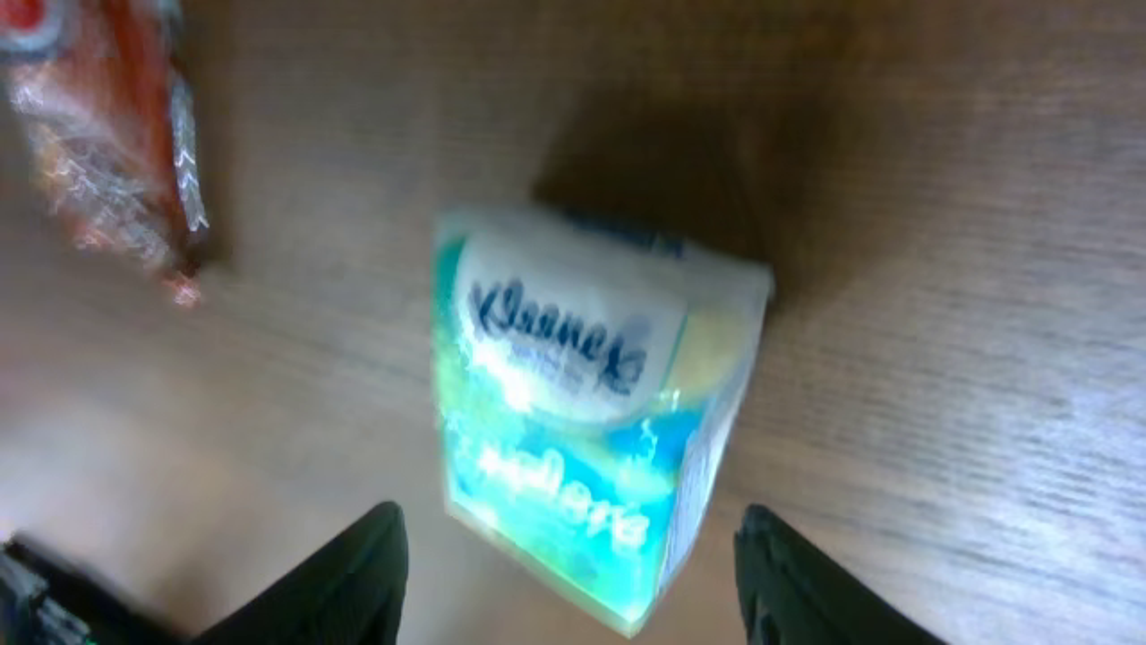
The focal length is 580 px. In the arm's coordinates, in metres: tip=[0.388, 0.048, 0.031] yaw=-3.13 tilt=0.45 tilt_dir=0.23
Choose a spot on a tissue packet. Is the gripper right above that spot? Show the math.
Tissue packet: at (598, 319)
Where the gripper would land: (571, 525)
Error right in the picture ≈ 0.001 m
Error up in the picture ≈ 0.037 m
Picture right, in the arm's axes = (cos(yaw), sin(yaw)) = (cos(-3.13), sin(-3.13)) = (-1.000, -0.012)
Picture up, in the arm's axes = (-sin(yaw), cos(yaw)) = (0.012, -1.000)
Move = error right × picture right + error up × picture up = 0.001 × (-1.000, -0.012) + 0.037 × (0.012, -1.000) = (-0.001, -0.037) m
Goal = tip + move = (0.388, 0.048) + (-0.001, -0.037) = (0.387, 0.011) m
Length of the move = √((-0.001)² + (-0.037)²) = 0.037 m
Lined up (within 0.02 m)? 0.037 ≥ 0.02, so no
